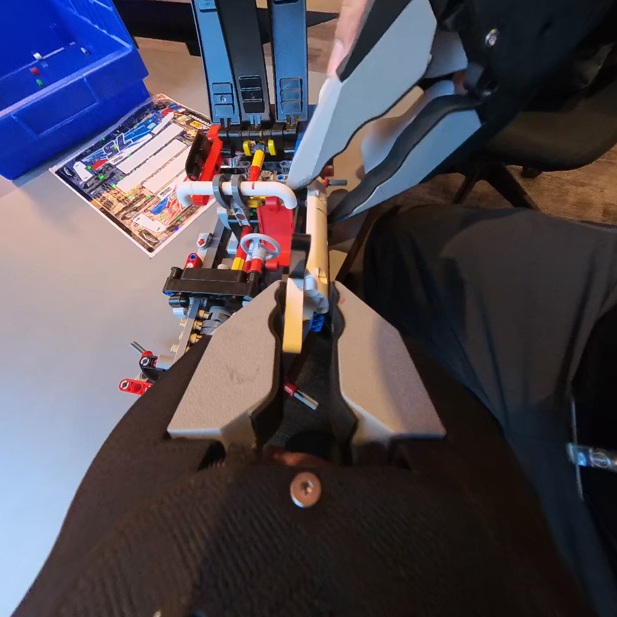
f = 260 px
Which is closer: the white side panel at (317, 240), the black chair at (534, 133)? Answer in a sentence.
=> Between the white side panel at (317, 240) and the black chair at (534, 133), the one closer to the camera is the white side panel.
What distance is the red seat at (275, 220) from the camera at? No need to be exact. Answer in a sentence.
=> The red seat at (275, 220) is at a depth of 0.17 m.
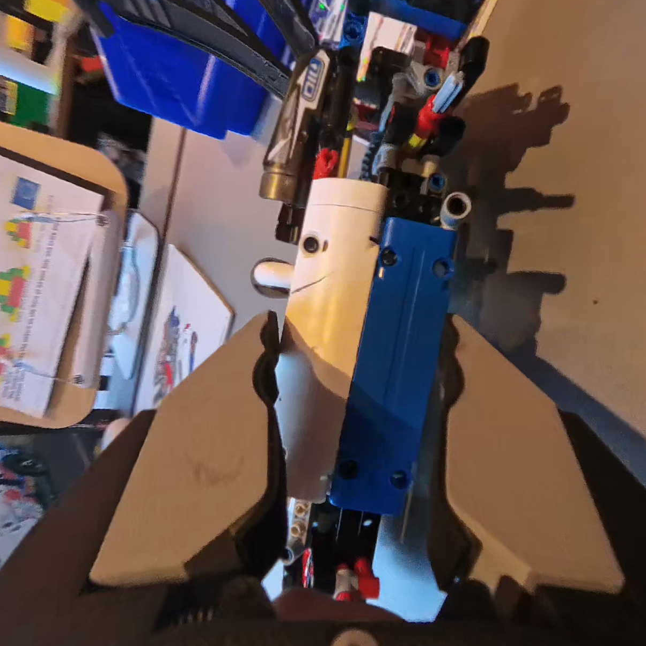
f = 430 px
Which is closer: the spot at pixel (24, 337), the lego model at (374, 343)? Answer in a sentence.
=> Between the spot at pixel (24, 337) and the lego model at (374, 343), the one closer to the camera is the lego model at (374, 343).
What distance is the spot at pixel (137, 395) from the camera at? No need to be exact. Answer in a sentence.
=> The spot at pixel (137, 395) is at a depth of 0.59 m.
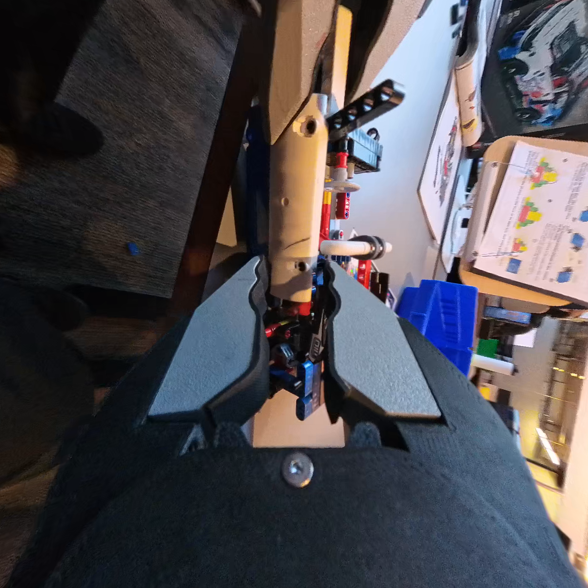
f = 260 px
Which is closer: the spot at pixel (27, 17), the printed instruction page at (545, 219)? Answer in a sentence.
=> Between the spot at pixel (27, 17) and the printed instruction page at (545, 219), the one closer to the camera is the spot at pixel (27, 17).
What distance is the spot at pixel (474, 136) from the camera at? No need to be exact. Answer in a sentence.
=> The spot at pixel (474, 136) is at a depth of 0.56 m.
